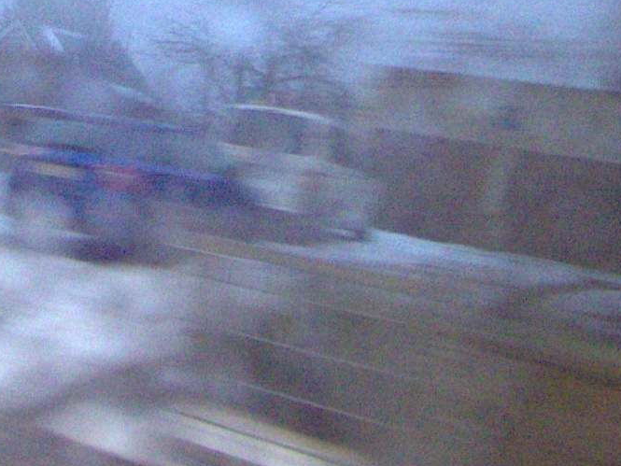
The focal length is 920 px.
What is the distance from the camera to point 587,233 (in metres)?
4.10

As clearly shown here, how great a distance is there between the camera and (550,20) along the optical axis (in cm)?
395

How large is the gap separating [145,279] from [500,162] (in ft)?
15.5

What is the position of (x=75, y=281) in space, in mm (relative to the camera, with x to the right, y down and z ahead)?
(-2062, 417, 7921)

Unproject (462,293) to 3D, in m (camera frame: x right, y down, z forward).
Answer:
(0.57, 0.22, 3.79)

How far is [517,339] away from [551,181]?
2.16 ft

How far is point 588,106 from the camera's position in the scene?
4.26m

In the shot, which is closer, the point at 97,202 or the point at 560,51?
the point at 560,51

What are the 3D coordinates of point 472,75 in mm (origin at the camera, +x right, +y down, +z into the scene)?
(690, -672, 4175)

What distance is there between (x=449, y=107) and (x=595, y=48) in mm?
651

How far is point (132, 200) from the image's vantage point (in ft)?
28.7

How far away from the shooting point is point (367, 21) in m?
3.87

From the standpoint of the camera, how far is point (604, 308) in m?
3.91

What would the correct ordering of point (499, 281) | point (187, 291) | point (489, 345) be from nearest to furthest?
point (489, 345), point (187, 291), point (499, 281)

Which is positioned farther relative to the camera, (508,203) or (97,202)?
(97,202)

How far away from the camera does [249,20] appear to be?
105 feet

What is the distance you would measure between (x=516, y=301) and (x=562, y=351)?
1.46 ft

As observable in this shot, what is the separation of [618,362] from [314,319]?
5.05ft

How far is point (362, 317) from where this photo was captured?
4.62 meters

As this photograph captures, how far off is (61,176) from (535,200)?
5.82 meters

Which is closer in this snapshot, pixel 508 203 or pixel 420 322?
pixel 420 322

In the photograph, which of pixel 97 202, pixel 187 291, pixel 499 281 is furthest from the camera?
pixel 97 202

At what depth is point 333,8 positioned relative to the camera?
4037 mm
